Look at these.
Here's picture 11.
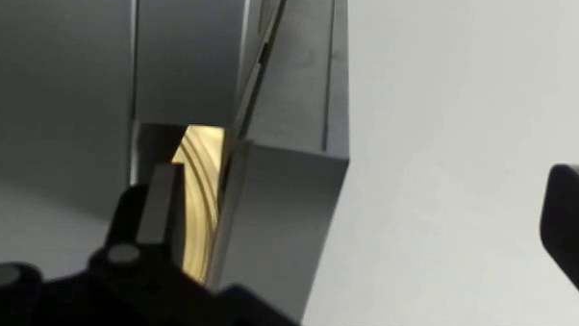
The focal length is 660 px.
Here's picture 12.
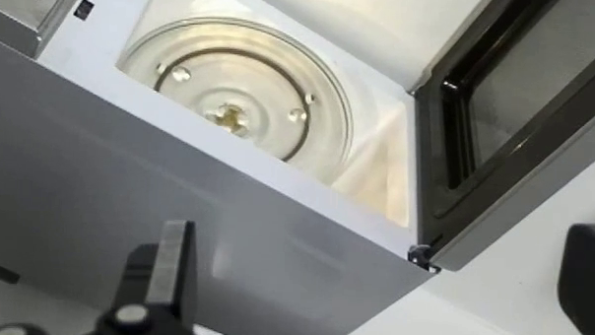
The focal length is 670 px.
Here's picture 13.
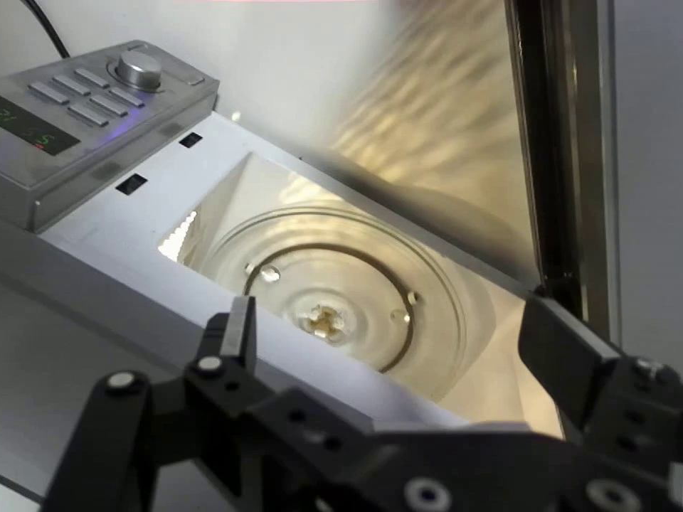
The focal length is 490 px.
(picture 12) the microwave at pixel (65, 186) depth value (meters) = 0.53
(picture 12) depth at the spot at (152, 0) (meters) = 0.64
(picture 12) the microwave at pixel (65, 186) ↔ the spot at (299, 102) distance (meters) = 0.28
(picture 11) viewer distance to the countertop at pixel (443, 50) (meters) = 0.40
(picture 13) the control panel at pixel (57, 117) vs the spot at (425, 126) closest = control panel at pixel (57, 117)
